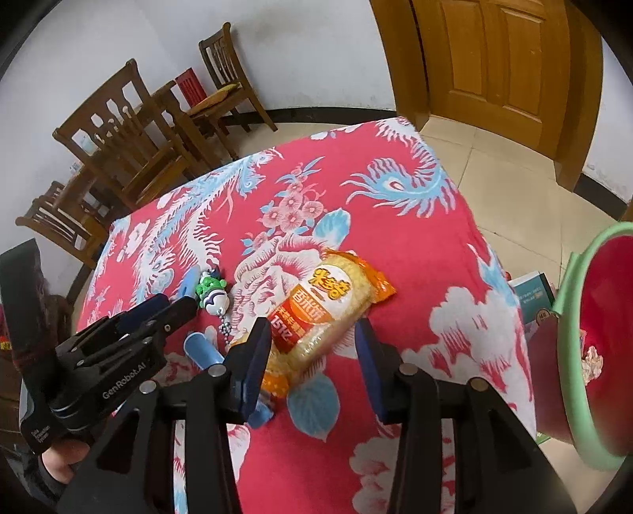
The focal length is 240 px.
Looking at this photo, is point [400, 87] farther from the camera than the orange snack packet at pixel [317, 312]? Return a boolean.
true
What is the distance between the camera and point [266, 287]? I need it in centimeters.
18
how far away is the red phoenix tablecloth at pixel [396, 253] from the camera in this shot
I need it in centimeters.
16
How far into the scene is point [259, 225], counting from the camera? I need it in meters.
0.22
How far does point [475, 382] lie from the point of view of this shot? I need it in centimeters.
6
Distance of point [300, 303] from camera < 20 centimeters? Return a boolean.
true
